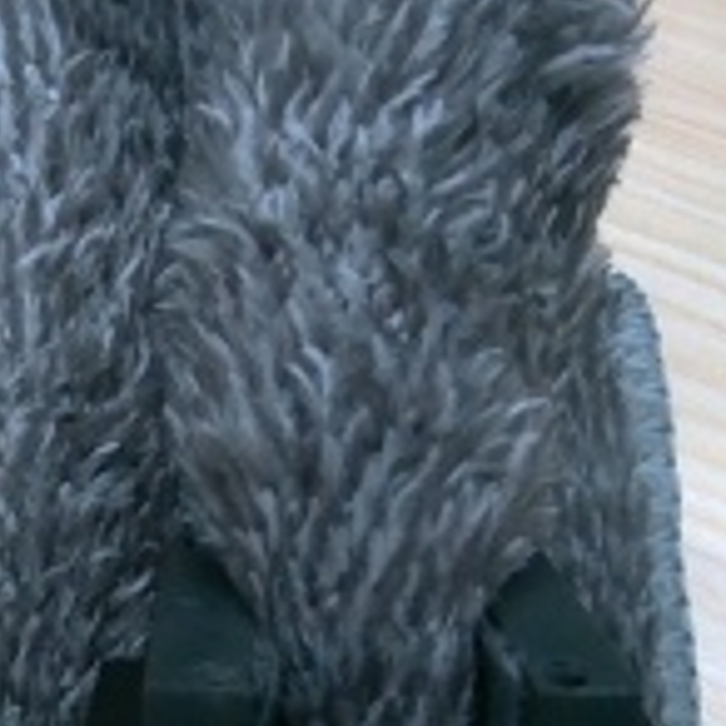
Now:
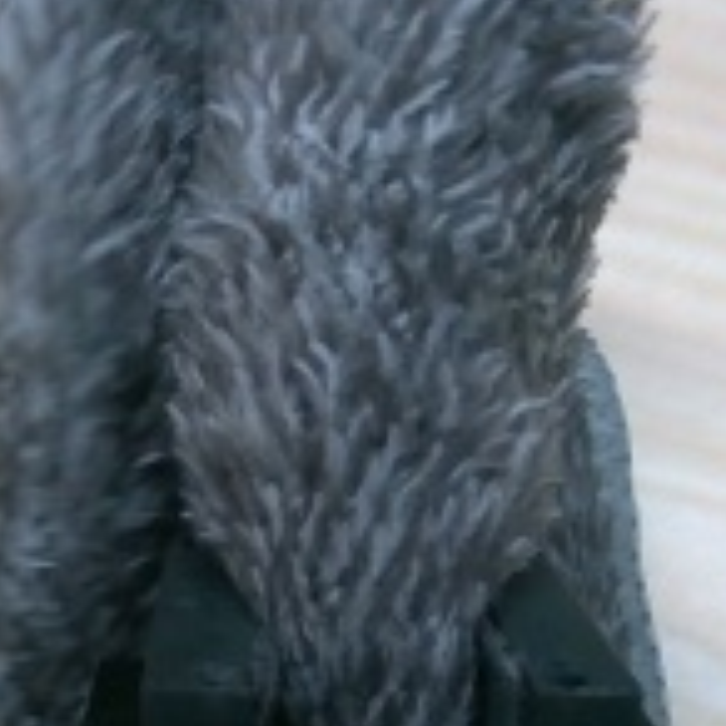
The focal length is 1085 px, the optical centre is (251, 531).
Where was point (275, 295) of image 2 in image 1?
moved
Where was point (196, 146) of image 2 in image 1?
moved
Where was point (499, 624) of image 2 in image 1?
on the gripper
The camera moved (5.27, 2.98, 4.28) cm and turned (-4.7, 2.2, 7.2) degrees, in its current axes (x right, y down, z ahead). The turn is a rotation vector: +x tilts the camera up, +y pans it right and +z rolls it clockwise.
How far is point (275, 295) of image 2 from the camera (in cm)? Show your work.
Match in image 1: it moved, so can't triangulate
Depth by eye ≈ 7.9 cm
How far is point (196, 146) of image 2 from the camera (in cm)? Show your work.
Match in image 1: it moved, so can't triangulate
Depth by eye ≈ 8.5 cm
